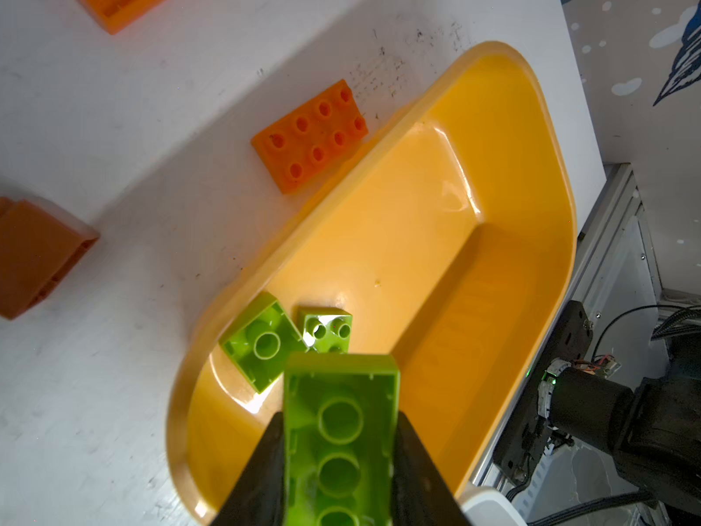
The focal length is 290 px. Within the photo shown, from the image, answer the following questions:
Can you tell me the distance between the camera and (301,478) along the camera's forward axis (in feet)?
0.267

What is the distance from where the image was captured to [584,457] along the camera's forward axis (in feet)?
1.362

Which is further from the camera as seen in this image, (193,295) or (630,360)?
(630,360)

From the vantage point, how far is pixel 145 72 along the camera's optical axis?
0.407 ft

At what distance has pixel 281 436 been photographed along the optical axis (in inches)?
3.22

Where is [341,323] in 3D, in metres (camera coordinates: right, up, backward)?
(-0.005, -0.033, -0.174)

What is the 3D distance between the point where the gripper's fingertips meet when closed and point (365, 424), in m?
0.018

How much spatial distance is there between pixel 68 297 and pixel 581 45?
525 millimetres

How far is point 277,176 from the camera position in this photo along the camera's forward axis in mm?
153

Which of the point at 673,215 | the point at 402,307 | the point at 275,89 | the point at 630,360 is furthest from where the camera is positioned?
the point at 630,360

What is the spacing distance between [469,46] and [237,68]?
0.184m

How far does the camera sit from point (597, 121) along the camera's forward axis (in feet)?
1.333

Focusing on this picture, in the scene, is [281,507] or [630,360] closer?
[281,507]

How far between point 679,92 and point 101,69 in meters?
0.526

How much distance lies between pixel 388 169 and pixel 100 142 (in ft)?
0.496

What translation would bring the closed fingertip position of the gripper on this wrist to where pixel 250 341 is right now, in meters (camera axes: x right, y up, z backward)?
(-0.042, 0.015, -0.043)

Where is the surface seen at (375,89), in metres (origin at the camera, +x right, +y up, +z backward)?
(0.015, 0.104, -0.188)

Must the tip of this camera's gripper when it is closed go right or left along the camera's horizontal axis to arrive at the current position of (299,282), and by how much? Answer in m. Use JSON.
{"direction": "left", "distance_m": 0.025}

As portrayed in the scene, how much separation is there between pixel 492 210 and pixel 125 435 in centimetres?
26.8

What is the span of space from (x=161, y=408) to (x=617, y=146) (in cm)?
57.4

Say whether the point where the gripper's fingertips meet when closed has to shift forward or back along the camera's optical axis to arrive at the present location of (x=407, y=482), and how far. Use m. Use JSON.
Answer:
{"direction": "back", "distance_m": 0.023}

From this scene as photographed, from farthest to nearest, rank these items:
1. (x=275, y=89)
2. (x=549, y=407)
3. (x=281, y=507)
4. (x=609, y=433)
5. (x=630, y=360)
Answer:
(x=630, y=360) > (x=549, y=407) > (x=609, y=433) > (x=275, y=89) > (x=281, y=507)

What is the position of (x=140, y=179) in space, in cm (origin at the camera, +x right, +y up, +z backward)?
(-9.4, 3.5, -12.7)

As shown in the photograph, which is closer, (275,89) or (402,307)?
(275,89)

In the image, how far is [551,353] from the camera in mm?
334

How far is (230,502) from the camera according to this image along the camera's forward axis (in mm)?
62

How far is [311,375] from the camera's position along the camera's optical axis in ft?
0.261
